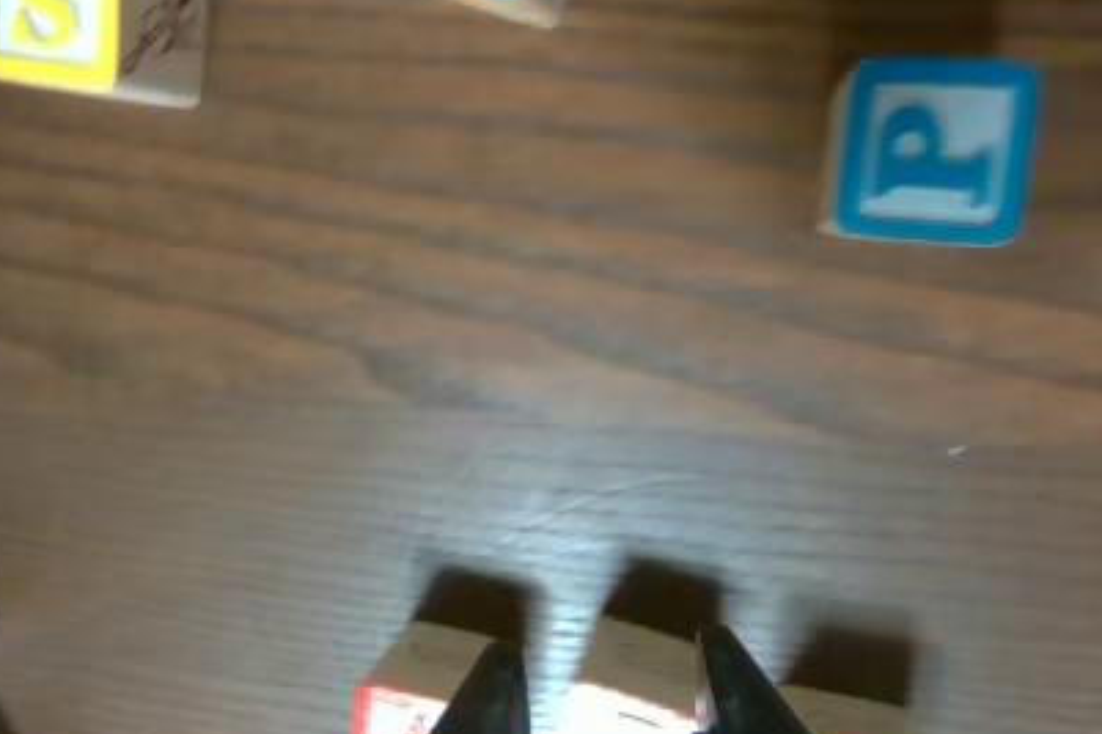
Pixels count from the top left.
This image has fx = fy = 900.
Prompt: What's the range from the camera to the blue-topped block located at (x=935, y=116) (cm)?
Response: Maybe 14.7 centimetres.

Prompt: The blue-topped block located at (x=935, y=116) width (cm)?
Response: About 3.2 centimetres.

